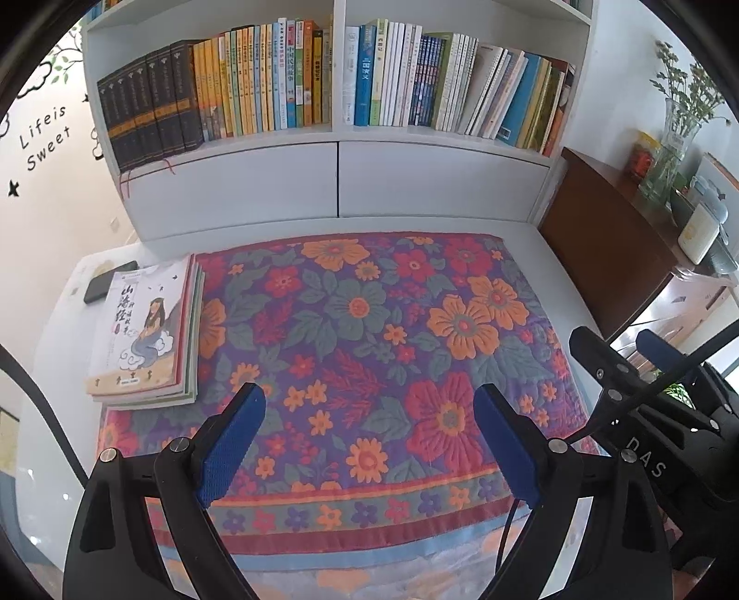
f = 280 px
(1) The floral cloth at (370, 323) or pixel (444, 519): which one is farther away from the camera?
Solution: floral cloth at (370, 323)
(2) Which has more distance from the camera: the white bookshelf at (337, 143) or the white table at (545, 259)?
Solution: white table
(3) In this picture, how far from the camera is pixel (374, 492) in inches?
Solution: 10.4
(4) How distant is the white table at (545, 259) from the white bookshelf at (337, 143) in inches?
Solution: 19.8
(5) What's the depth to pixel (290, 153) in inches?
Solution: 17.7
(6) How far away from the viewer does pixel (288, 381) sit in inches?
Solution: 13.4
